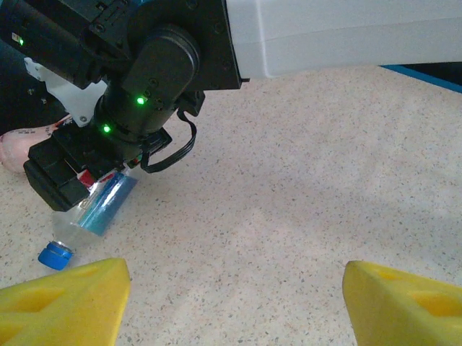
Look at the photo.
<question>If you slide a sheet of paper up over the printed photo from its bottom edge, which of the blue cap at (x=55, y=256) or the pink bottle at (x=16, y=142) gets hidden first?</question>
<answer>the blue cap</answer>
<question>With a dark bar growing down from the image's top, would the pink bottle at (x=16, y=142) stay uncovered longer than the blue cap at (x=55, y=256)?</question>
<answer>no</answer>
<question>Is the plastic bottle at (x=81, y=226) closer to the image's left edge than to its right edge?</question>
<answer>yes</answer>
